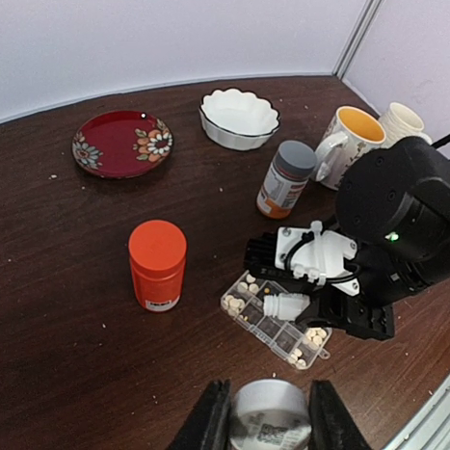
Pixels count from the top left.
> If a robot asked for the rightmost of the small bottle at (294, 161) and the orange-red bottle at (157, 243) picked the small bottle at (294, 161), did it make a mistake?
no
> If this photo were flipped vertically, which side of the orange-red bottle at (157, 243) would the small bottle at (294, 161) appear on, left or right?
right
